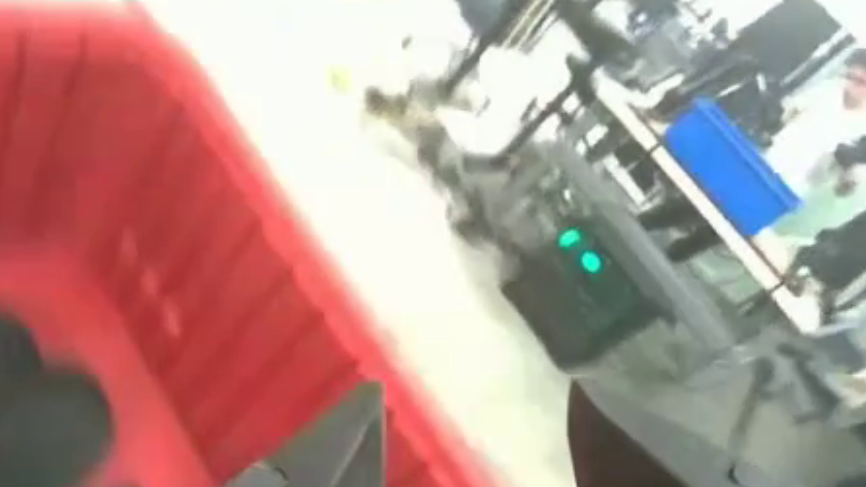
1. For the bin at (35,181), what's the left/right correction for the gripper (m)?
Left: 0.259 m.
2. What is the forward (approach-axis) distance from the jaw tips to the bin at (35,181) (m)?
Roughly 0.308 m.
